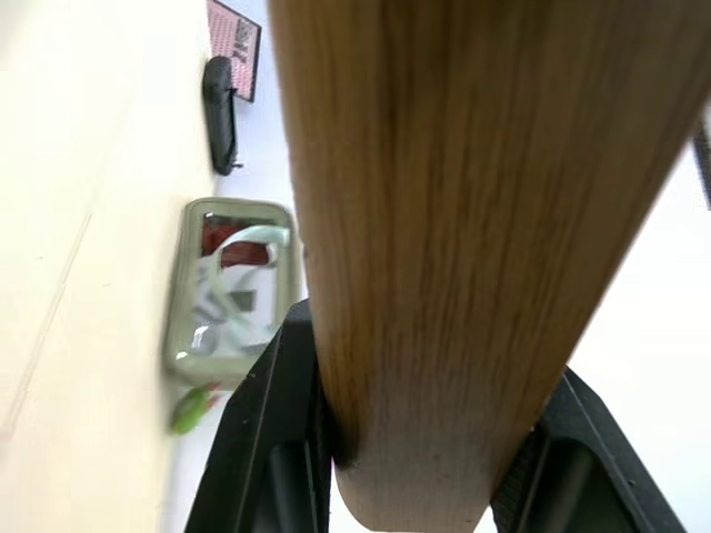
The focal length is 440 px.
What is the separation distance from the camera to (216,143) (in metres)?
0.636

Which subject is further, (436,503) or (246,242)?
(246,242)

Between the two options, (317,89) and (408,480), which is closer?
(317,89)

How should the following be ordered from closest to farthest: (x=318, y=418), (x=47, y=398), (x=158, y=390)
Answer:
(x=318, y=418) → (x=47, y=398) → (x=158, y=390)

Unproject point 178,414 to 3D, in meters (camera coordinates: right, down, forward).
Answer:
(-0.186, 0.162, 0.472)

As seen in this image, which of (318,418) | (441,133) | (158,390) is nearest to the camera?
(441,133)

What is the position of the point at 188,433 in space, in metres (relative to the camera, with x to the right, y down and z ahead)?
(-0.188, 0.196, 0.507)

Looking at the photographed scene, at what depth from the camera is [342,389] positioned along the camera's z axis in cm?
5.8

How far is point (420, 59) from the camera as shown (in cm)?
3.5

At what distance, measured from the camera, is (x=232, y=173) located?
70.5cm

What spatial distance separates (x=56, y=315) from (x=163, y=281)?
0.638 ft

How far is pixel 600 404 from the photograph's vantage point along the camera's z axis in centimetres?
6.2

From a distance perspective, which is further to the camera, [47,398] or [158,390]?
[158,390]

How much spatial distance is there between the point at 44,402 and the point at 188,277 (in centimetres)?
24.2

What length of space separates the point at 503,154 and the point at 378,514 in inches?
2.79

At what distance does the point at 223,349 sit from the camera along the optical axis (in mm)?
470

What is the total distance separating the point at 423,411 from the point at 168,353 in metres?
0.430

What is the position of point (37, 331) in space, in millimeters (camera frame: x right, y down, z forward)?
(-164, 35, 228)

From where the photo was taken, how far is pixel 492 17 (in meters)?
0.033

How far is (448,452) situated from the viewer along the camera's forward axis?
6.2 cm

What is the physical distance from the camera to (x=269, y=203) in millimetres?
549

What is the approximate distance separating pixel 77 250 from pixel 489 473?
28.0cm
